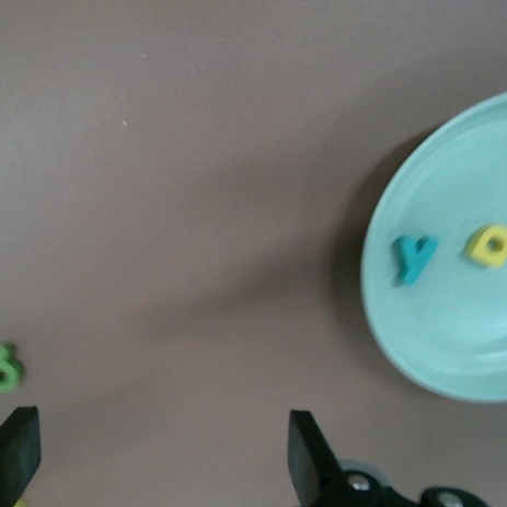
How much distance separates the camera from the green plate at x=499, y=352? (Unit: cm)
about 29.8 centimeters
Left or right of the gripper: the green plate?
right
